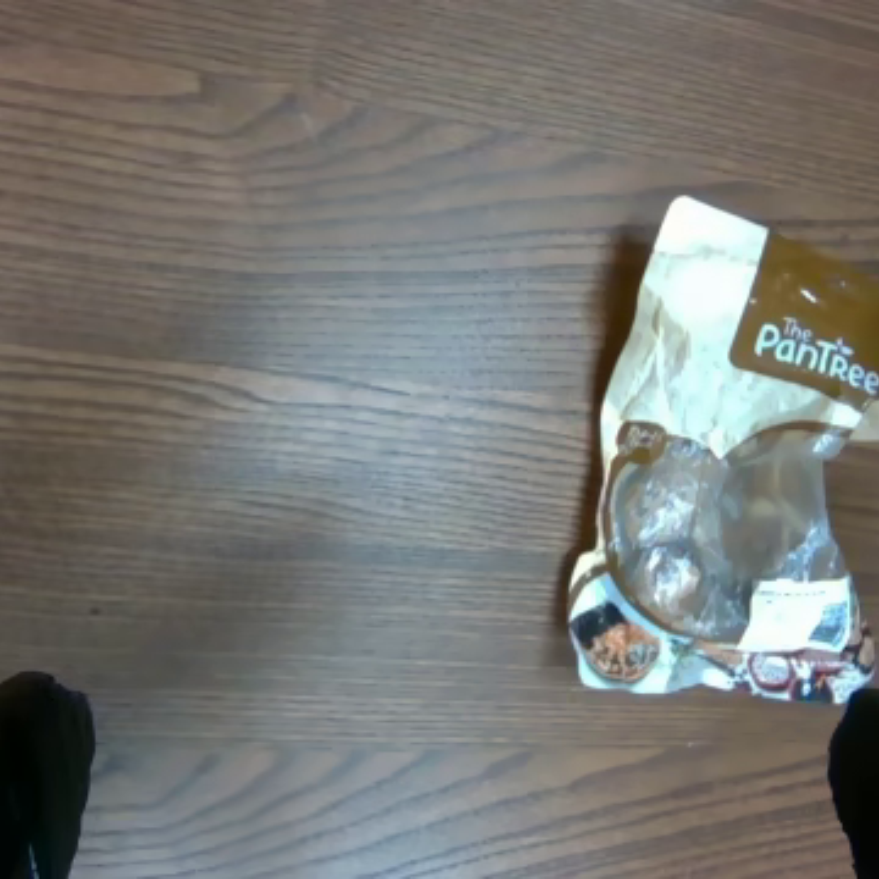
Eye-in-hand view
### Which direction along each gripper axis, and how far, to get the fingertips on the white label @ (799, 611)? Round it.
15cm right / 15cm down / 21cm forward

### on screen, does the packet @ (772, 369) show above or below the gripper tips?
Above

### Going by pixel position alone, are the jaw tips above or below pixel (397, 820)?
Above

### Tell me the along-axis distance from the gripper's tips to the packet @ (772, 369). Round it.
Approximately 24cm

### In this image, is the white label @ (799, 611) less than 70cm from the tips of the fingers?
Yes

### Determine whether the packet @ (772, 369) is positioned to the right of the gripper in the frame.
Yes

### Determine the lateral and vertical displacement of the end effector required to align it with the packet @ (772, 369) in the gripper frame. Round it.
13cm right / 5cm down

